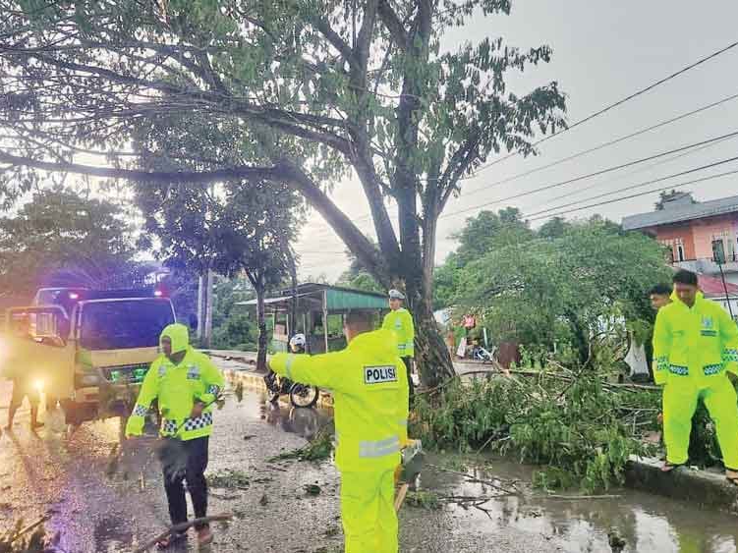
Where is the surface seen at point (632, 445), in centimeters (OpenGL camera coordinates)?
(264, -170, -568)

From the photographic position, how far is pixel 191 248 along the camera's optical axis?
54.1 feet

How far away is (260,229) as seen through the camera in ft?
54.0

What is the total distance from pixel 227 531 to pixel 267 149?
667 centimetres

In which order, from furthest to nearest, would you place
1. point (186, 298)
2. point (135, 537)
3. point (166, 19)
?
point (186, 298)
point (166, 19)
point (135, 537)

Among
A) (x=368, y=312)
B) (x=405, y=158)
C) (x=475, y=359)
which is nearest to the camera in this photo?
(x=368, y=312)

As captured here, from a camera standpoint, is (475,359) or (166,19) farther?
(475,359)

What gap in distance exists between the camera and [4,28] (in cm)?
697

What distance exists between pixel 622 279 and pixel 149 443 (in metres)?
11.9

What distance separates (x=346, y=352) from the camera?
3.41m

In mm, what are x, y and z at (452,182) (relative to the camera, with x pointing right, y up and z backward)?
(1428, 1611, -9704)

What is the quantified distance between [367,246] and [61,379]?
6016 millimetres

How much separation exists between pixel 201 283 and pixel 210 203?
916 inches

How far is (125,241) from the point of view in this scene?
30.9m

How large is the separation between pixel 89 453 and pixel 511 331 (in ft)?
32.9

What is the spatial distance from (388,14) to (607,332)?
604cm

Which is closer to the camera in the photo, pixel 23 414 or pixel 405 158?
pixel 405 158

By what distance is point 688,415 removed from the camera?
5.07 metres

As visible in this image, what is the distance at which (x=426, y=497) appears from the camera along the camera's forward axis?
5324 millimetres

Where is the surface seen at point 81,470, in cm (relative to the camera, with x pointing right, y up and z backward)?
(-348, -236, -696)

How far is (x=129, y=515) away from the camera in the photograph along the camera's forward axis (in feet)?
17.3

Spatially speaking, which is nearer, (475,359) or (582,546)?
(582,546)

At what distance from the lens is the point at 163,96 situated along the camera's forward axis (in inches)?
325
